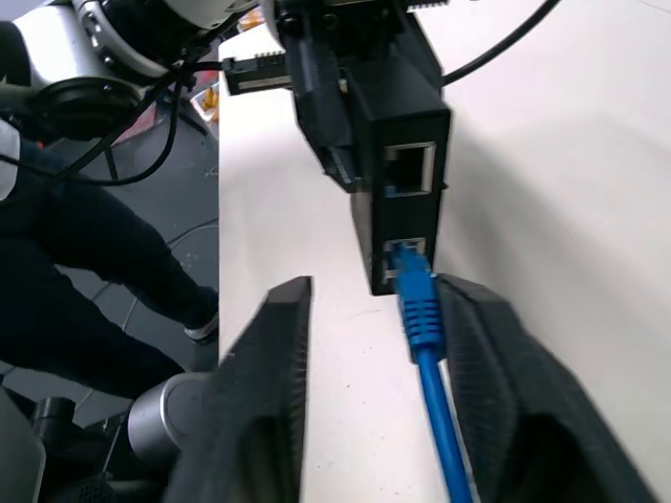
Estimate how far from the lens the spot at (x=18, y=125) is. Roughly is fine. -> 26 centimetres
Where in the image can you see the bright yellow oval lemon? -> not in view
